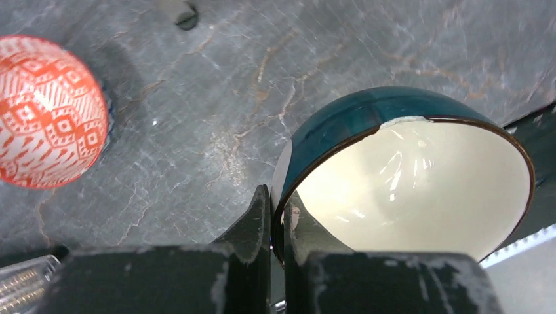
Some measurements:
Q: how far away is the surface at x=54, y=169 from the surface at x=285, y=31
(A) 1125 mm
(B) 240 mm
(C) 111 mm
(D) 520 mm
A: B
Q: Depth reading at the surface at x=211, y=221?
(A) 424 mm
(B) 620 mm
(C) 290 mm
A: C
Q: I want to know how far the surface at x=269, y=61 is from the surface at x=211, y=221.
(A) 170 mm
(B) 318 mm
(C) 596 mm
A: A
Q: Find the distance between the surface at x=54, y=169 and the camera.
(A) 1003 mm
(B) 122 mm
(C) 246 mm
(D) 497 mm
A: C
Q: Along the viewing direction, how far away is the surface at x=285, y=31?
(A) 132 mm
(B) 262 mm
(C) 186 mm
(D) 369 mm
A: B
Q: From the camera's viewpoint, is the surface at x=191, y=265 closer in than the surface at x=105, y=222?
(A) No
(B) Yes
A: B
